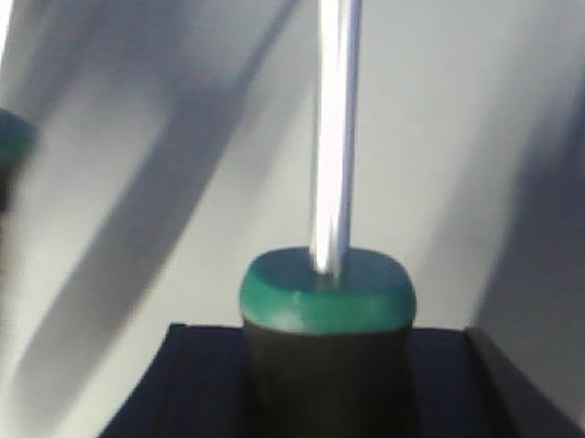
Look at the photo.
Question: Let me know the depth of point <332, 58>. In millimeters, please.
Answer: Approximately 103 mm.

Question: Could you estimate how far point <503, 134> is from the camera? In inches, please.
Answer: Approximately 8.1 in.

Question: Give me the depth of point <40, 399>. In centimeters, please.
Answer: Approximately 24.6 cm.

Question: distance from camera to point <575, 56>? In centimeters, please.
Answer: Approximately 20.3 cm.

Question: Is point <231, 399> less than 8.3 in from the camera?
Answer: Yes.

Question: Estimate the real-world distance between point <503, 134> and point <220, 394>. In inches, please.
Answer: Approximately 5.4 in.

